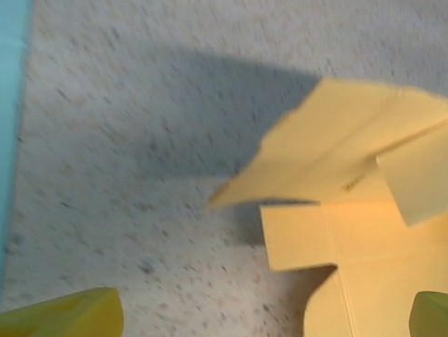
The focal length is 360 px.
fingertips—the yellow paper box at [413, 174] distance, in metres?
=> roughly 0.100 metres
